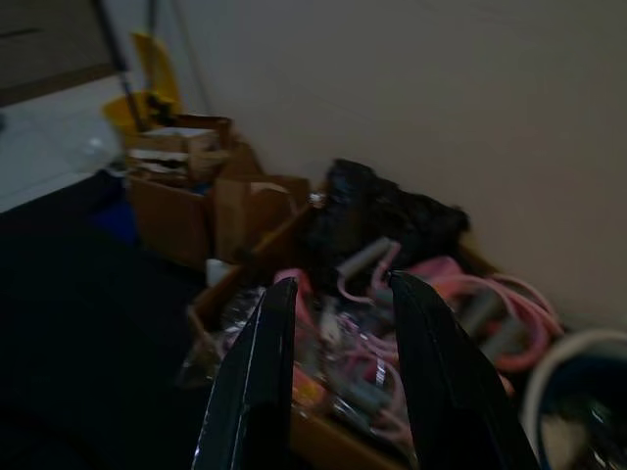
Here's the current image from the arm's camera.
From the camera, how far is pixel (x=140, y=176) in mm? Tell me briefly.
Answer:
It's roughly 1069 mm from the lens.
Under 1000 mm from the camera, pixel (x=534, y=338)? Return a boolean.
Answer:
True
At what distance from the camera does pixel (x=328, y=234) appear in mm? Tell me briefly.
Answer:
Close to 743 mm.
